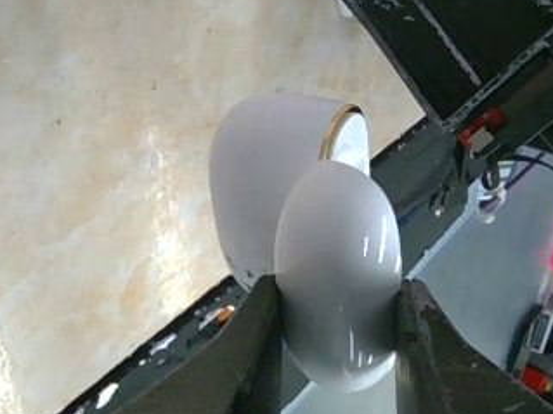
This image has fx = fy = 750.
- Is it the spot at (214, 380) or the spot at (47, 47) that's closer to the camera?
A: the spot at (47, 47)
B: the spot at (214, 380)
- B
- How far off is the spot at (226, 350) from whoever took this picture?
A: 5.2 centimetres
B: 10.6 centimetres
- B
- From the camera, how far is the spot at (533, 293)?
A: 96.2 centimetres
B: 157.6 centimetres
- A
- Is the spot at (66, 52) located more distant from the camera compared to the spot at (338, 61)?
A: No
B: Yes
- A
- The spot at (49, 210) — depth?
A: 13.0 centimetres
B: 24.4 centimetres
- B
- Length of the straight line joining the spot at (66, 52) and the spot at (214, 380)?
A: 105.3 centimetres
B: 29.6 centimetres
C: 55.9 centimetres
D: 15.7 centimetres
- D
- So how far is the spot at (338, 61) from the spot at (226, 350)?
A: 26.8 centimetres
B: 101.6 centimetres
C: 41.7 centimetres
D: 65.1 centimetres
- A
